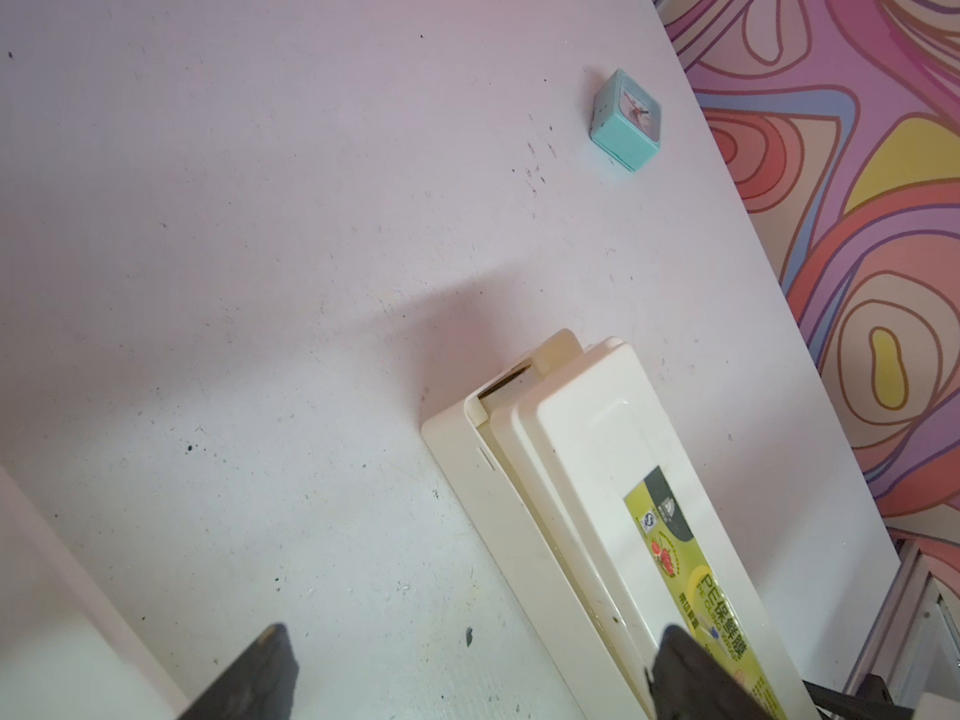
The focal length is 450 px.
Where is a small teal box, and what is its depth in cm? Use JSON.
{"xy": [628, 112], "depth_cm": 39.9}
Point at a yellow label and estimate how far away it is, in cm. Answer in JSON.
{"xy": [713, 624], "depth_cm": 22.9}
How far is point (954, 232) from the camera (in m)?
0.444
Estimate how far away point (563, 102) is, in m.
0.407
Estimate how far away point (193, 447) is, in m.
0.214
